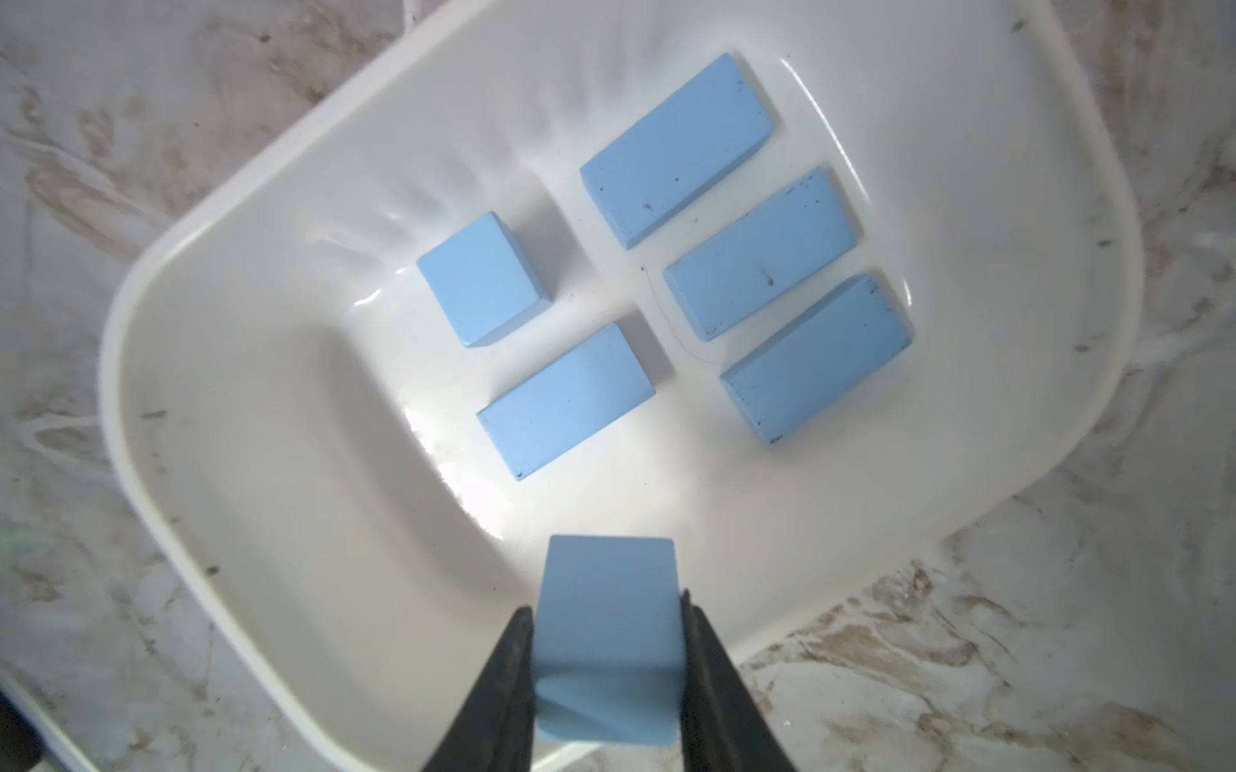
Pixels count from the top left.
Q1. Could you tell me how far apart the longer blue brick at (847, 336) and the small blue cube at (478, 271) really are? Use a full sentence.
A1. Between the longer blue brick at (847, 336) and the small blue cube at (478, 271), the distance is 12.8 cm.

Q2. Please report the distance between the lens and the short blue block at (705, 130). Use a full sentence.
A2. The short blue block at (705, 130) appears at a camera distance of 14.5 cm.

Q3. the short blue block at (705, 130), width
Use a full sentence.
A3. Measured across, the short blue block at (705, 130) comes to 3.0 cm.

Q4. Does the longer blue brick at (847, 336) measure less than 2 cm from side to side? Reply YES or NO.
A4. NO

